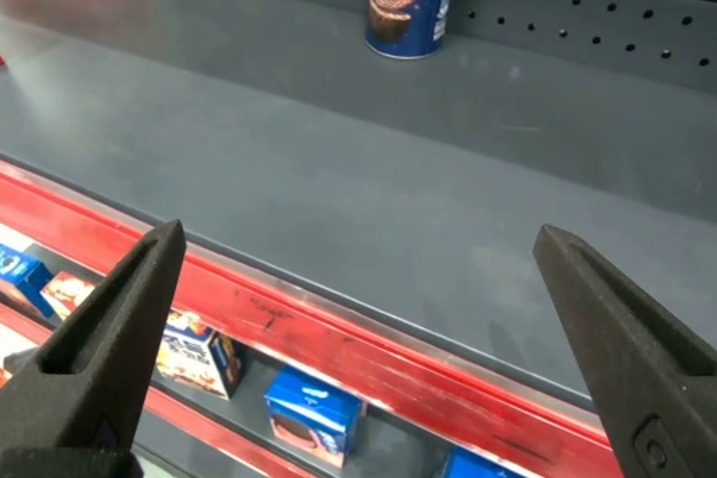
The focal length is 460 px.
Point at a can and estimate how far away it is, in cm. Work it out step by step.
Location: (406, 21)
Edges: (366, 29), (445, 29)
Size in pixels = 445 - 366 = 79 px
Physical size ≈ 6.5 cm
Distance from the camera = focal length * physical size / size in pixels = 460 * 6.5 / 79 = 37.8 cm
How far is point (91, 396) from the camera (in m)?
0.073
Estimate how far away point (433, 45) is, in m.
0.384
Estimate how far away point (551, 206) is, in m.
0.287
